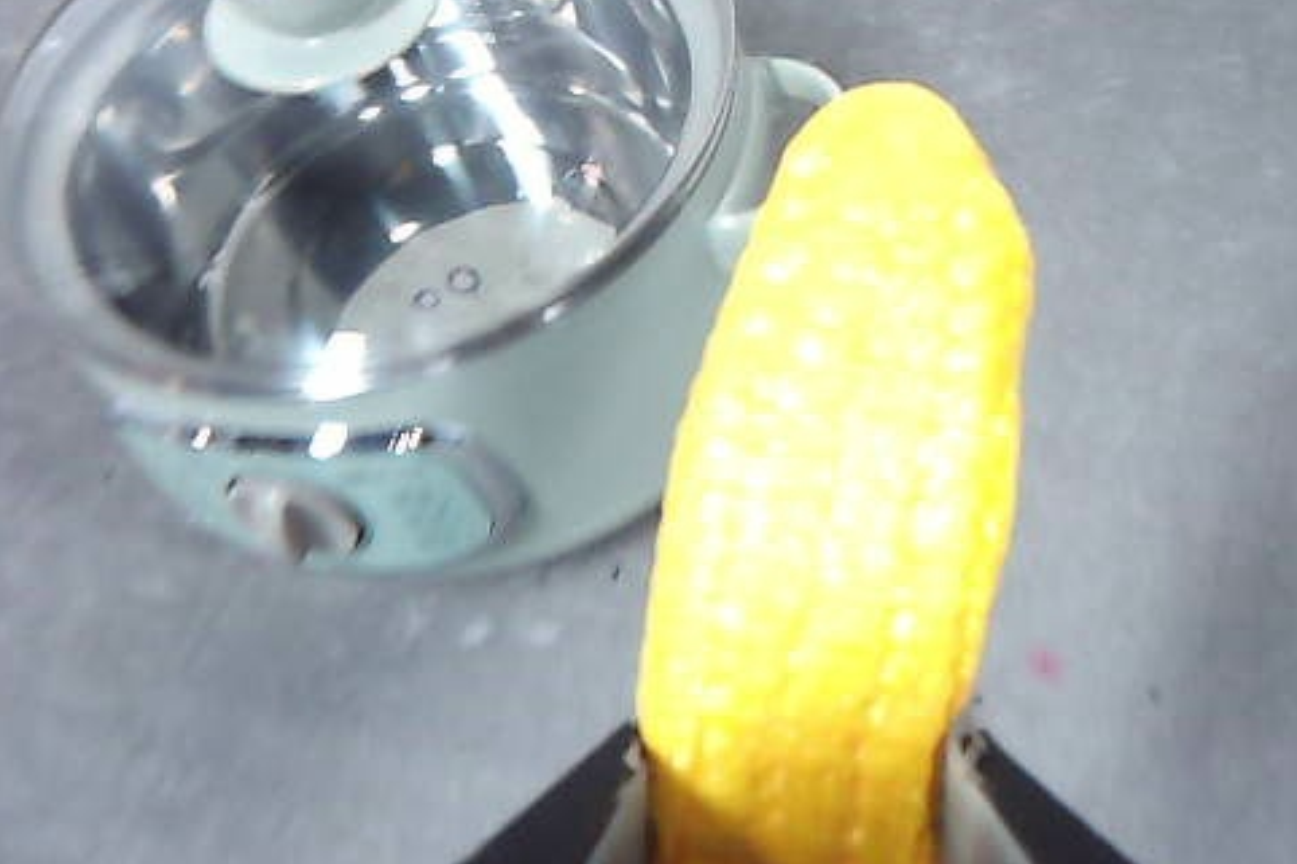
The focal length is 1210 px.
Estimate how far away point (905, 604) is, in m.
0.115
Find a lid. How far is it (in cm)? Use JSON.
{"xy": [343, 130], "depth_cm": 46.3}
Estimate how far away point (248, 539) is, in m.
0.389
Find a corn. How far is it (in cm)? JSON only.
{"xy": [838, 501], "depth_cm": 11.5}
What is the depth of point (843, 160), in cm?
12.3
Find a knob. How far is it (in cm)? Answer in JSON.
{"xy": [300, 520], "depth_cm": 37.1}
